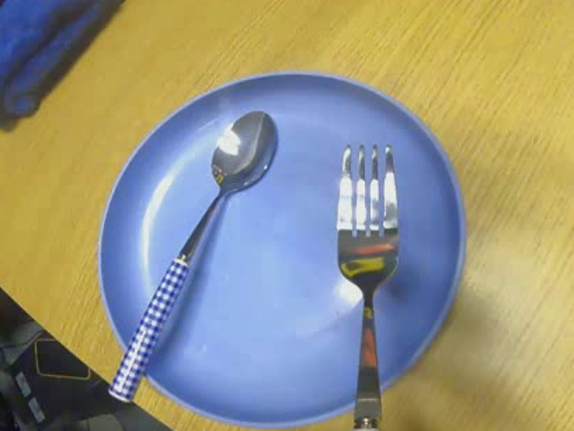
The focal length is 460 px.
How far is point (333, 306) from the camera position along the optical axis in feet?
0.929

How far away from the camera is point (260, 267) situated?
0.306 meters

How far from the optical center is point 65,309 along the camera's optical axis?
0.374 meters

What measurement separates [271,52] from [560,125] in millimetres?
236

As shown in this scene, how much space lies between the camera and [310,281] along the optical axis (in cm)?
29.3

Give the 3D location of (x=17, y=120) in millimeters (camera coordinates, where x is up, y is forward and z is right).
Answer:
(148, 464, -314)

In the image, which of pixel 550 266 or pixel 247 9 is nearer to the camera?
pixel 550 266

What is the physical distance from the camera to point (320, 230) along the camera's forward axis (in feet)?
0.986

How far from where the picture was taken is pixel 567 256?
267mm

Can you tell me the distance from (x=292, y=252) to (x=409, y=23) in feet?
0.773

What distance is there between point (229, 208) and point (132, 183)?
8.2cm

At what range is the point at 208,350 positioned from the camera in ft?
0.983

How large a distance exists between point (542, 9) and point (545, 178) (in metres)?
0.186

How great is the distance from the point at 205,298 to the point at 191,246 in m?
0.042

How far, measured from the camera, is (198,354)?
11.80 inches

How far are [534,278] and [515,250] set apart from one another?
0.025 m

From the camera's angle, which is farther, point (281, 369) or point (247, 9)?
point (247, 9)

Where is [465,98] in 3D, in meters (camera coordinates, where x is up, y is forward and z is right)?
(0.105, 0.316, 0.124)

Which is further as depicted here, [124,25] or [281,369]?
[124,25]

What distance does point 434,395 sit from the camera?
270 mm

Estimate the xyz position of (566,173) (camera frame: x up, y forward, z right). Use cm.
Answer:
(4.5, 28.2, 19.0)
